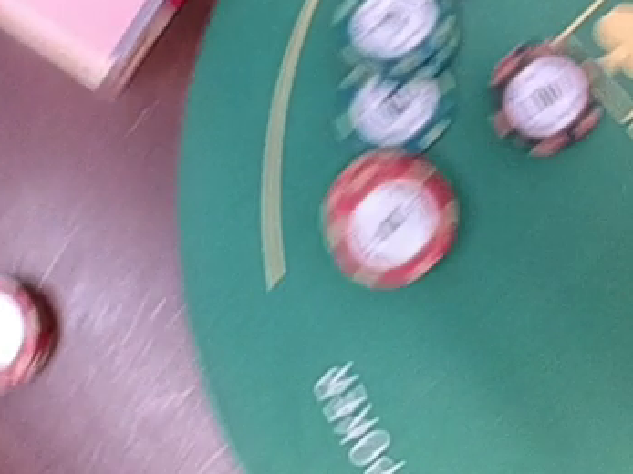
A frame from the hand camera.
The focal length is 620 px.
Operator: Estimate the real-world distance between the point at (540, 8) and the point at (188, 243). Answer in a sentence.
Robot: I get 0.162 meters.
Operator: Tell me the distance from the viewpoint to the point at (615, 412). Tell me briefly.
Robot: 0.216 meters or so.
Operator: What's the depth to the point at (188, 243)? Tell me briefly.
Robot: Depth: 0.226 meters.
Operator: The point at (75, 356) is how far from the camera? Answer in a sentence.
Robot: The depth is 0.231 meters.
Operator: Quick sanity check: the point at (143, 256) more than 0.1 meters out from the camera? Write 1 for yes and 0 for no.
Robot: 1
